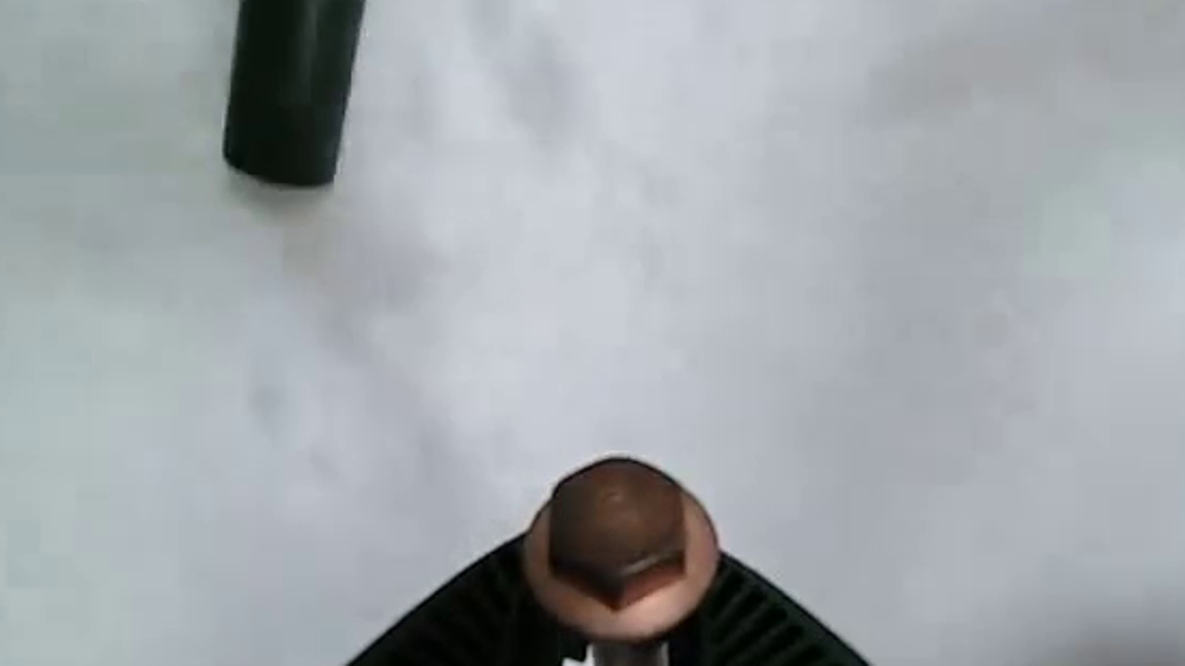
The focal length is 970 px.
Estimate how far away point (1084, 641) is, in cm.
22.1
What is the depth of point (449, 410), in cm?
19.8
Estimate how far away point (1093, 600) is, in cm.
21.6
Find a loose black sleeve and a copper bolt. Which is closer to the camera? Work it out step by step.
Loose black sleeve: pixel (298, 57), depth ≈ 14.9 cm
Copper bolt: pixel (625, 585), depth ≈ 10.7 cm
Compare the depths: 10.7 < 14.9
Closer to the camera: copper bolt
